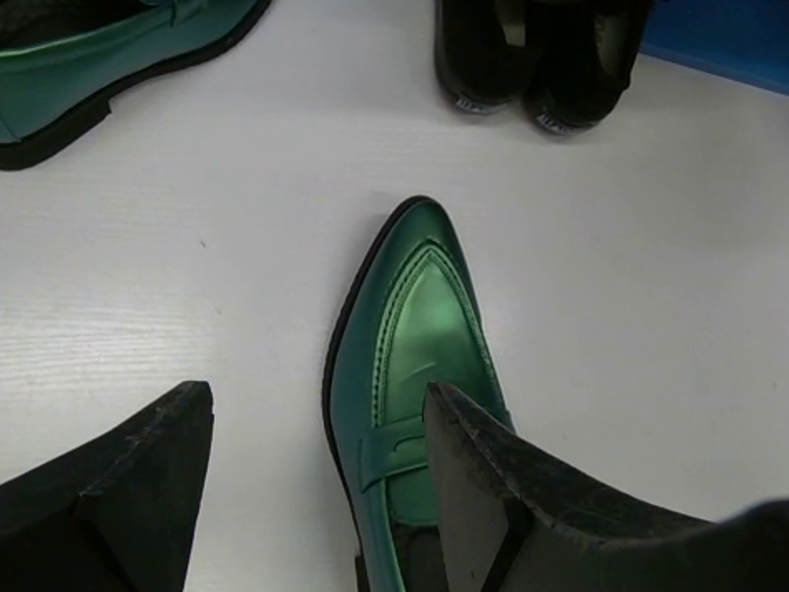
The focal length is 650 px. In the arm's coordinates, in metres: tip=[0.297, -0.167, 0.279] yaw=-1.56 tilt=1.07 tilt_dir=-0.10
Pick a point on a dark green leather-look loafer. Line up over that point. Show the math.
Dark green leather-look loafer: at (50, 14)
Where the gripper would land: (243, 421)
Gap right in the picture ≈ -0.120 m
Gap up in the picture ≈ 0.231 m
Picture right, in the arm's axes = (cos(yaw), sin(yaw)) = (cos(-1.56), sin(-1.56)) = (0.011, -1.000)
Picture up, in the arm's axes = (-sin(yaw), cos(yaw)) = (1.000, 0.011)
Move = gap right * picture right + gap up * picture up = -0.120 * (0.011, -1.000) + 0.231 * (1.000, 0.011) = (0.230, 0.123) m
New position = tip + move = (0.297, -0.167) + (0.230, 0.123) = (0.527, -0.044) m
Distance to move = sqrt(0.230^2 + 0.123^2) = 0.261 m
Lined up already (within 0.02 m)? 0.261 >= 0.02, so no
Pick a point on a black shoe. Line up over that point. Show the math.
Black shoe: at (490, 32)
Where the gripper would land: (243, 421)
Gap right in the picture ≈ 0.138 m
Gap up in the picture ≈ 0.233 m
Picture right, in the arm's axes = (cos(yaw), sin(yaw)) = (cos(-1.56), sin(-1.56)) = (0.011, -1.000)
Picture up, in the arm's axes = (-sin(yaw), cos(yaw)) = (1.000, 0.011)
Move = gap right * picture right + gap up * picture up = 0.138 * (0.011, -1.000) + 0.233 * (1.000, 0.011) = (0.235, -0.135) m
New position = tip + move = (0.297, -0.167) + (0.235, -0.135) = (0.532, -0.302) m
Distance to move = sqrt(0.235^2 + (-0.135)^2) = 0.271 m
Lined up already (within 0.02 m)? 0.271 >= 0.02, so no
